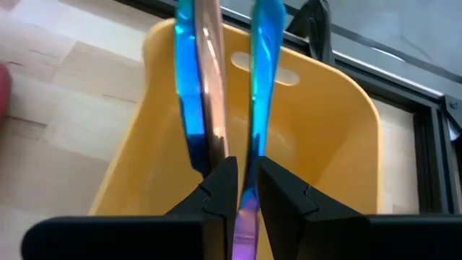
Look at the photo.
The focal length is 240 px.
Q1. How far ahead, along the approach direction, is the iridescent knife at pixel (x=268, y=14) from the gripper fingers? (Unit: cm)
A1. Around 4.5 cm to go.

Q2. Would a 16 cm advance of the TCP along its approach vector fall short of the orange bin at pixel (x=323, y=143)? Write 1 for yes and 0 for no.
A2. 0

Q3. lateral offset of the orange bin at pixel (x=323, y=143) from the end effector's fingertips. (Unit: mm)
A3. Probably 59 mm right.

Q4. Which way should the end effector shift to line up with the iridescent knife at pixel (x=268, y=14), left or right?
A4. Pretty sure it's right.

